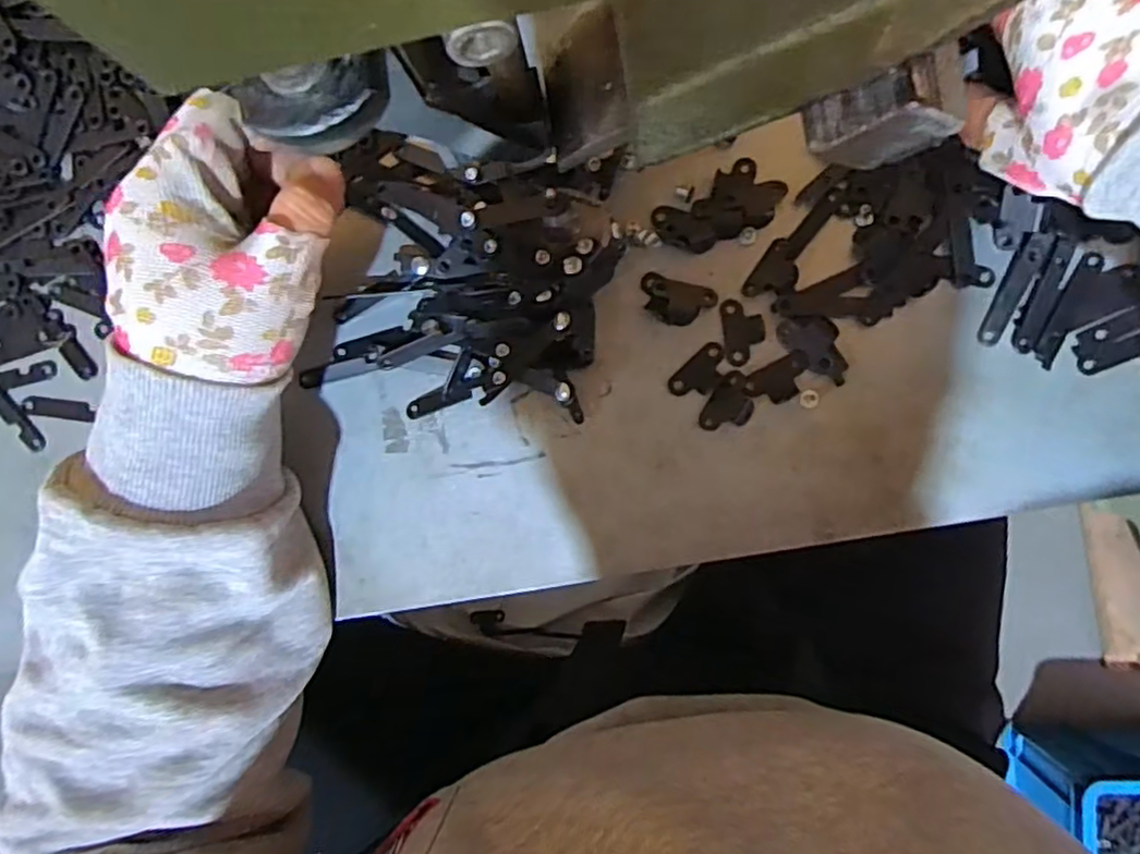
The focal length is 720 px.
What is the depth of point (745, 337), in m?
0.309
